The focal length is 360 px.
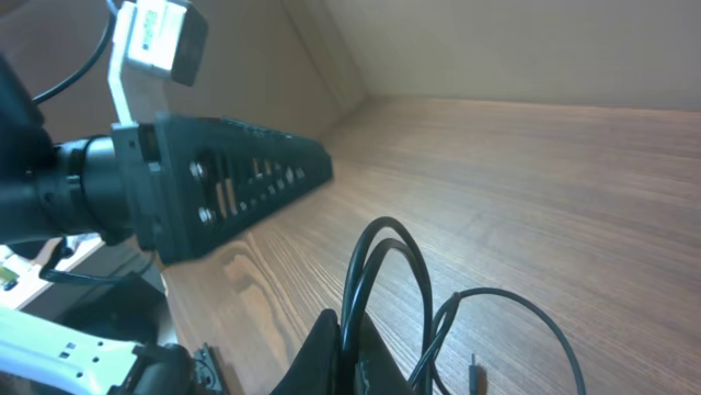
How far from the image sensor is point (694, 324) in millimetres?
328

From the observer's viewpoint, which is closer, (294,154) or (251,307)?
(294,154)

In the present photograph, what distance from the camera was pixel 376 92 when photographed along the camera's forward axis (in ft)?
3.544

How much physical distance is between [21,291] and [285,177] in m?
2.131

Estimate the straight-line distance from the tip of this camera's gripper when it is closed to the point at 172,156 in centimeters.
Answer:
11.0

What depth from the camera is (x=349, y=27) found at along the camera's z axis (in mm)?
958

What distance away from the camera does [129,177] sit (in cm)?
16.7

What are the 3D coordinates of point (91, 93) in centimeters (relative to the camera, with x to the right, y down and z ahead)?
(-56.7, -22.8, 78.1)

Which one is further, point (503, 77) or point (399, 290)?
point (503, 77)

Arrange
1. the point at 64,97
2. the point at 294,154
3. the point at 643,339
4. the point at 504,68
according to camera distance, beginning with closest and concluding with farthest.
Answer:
the point at 294,154, the point at 643,339, the point at 504,68, the point at 64,97

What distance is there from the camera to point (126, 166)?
0.547 ft

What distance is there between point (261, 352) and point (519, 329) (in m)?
0.377

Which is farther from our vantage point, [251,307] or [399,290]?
[251,307]

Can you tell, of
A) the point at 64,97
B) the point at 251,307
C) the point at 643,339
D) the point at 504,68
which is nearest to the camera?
the point at 643,339

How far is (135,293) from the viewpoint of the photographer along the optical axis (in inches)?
78.45

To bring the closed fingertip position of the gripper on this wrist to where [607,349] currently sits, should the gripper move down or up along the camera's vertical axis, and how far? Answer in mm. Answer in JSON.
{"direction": "down", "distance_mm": 115}

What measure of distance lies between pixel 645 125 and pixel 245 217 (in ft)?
2.013

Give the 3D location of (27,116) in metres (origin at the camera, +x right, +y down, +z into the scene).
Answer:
(-0.170, -0.042, 0.187)

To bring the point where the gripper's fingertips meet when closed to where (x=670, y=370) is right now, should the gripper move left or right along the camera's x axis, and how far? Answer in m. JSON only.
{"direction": "right", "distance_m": 0.288}

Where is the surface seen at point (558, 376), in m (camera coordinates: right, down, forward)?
(0.209, 0.178, 0.348)

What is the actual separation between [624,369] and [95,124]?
1005 millimetres

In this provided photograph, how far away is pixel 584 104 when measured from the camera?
616 millimetres

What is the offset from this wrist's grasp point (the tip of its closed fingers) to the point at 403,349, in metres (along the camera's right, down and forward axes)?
(0.072, 0.158, 0.353)

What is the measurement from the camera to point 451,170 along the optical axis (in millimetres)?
659

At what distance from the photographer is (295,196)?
17.7cm

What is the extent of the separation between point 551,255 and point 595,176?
0.150 metres

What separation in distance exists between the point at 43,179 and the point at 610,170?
61.4cm
